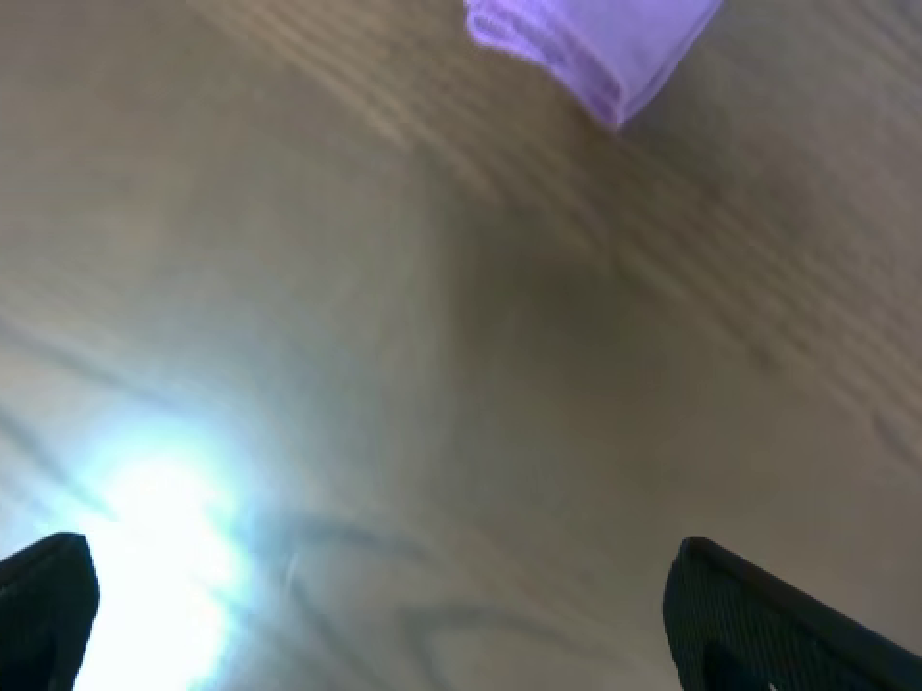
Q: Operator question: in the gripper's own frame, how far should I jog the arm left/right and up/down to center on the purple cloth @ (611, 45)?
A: right by 11.4 cm; up by 7.2 cm
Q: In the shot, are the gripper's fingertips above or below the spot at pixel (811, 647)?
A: above
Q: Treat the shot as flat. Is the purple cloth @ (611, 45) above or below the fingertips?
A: above
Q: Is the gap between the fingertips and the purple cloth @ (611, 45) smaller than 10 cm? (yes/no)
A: no
